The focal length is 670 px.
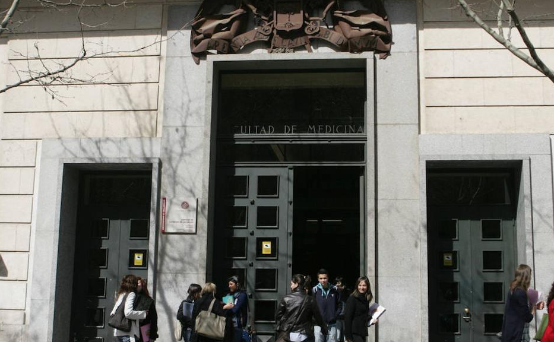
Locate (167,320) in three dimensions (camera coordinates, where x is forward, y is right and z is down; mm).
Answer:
(11546, -1919, 2620)

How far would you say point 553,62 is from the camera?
38.9ft

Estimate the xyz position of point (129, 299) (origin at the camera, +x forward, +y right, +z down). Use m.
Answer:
(9.38, -2.10, 1.83)

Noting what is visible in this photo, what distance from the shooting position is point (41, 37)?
1282cm

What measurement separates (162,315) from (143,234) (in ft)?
5.82

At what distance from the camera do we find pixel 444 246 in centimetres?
1209

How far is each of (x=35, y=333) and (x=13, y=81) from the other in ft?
15.7

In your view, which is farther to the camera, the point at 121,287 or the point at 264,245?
the point at 264,245

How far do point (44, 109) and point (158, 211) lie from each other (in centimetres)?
299

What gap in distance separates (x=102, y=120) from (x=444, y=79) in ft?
20.6

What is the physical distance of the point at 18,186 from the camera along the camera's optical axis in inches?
485

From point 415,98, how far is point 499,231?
2.81 m

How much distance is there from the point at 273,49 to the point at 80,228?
5.03 metres

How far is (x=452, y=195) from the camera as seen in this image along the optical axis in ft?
40.3

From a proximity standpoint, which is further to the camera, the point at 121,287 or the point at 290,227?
the point at 290,227

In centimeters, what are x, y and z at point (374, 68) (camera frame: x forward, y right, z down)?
(1204, 173, -182)

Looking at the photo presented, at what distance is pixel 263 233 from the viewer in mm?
12211

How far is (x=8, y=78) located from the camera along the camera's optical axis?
12.8m

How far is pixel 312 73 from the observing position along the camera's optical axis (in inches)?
499

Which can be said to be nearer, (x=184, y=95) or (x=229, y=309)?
(x=229, y=309)

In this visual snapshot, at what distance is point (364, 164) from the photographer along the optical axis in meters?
12.1
